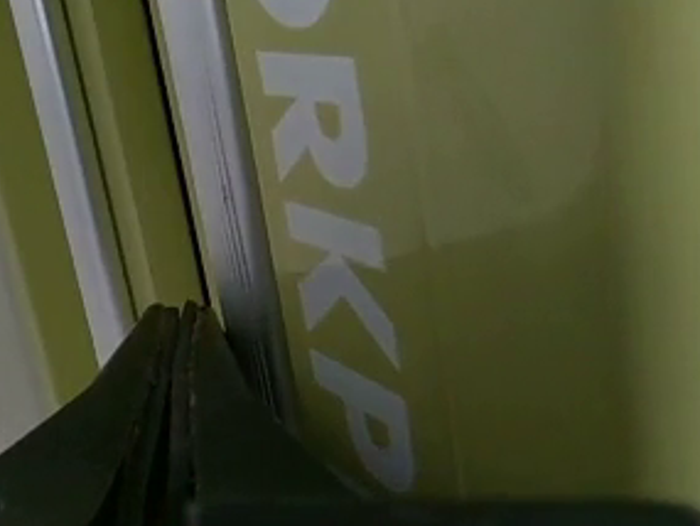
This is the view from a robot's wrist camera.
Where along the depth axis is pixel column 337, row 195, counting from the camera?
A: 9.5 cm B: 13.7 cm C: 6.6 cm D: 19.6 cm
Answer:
A
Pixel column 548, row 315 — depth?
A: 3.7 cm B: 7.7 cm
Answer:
B
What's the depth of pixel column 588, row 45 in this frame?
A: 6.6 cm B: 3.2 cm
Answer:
A
